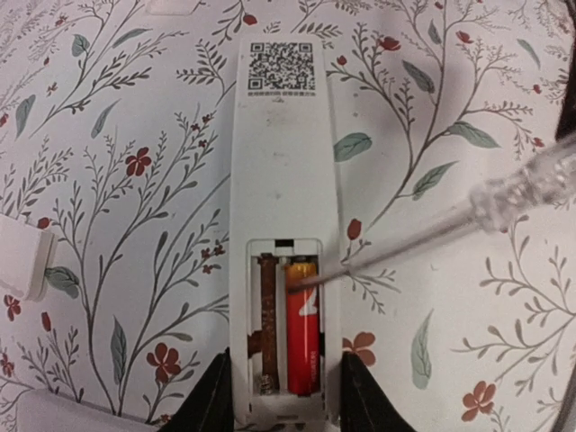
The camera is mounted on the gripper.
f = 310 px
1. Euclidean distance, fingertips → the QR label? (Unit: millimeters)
108 millimetres
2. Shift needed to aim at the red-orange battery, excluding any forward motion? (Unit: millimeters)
right by 5 millimetres; up by 19 millimetres
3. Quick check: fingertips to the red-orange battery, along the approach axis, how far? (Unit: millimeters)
6 millimetres
